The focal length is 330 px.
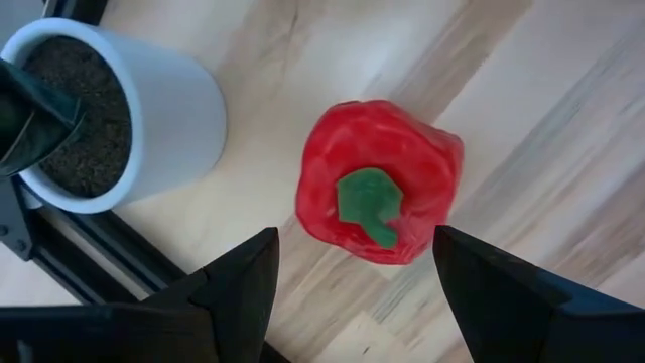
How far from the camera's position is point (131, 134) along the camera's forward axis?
15.9cm

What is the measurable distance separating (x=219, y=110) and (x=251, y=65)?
0.036 meters

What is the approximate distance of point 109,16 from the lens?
0.224 metres

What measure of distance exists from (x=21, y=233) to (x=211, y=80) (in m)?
0.200

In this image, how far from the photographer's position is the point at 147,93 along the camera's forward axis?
157mm

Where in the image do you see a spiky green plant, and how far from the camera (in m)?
(38, 113), 0.135 m

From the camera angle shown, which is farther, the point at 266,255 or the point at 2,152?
the point at 2,152

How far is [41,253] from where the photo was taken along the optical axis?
0.260 meters

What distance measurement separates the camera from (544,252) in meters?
0.187

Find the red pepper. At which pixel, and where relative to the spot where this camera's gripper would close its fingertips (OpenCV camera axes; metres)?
[378,197], offset (0.010, -0.014, 0.018)

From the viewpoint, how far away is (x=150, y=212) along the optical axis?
25.0 cm

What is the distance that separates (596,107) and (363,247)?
0.471ft

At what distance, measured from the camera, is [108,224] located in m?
0.246

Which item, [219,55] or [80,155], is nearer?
[80,155]

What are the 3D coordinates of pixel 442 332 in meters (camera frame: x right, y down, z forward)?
(0.077, 0.097, 0.213)

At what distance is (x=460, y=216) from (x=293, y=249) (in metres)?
0.110

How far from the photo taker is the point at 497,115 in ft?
0.585

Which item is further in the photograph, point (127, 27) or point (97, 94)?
point (127, 27)

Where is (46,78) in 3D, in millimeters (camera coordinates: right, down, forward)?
(-140, -54, 162)
